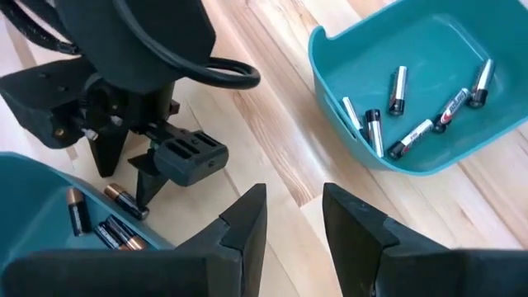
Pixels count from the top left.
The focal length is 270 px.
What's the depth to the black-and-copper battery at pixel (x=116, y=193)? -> Estimated at 27.4 cm.
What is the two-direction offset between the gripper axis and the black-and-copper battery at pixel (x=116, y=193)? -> It's 16.8 cm left and 8.3 cm down in the gripper's frame.
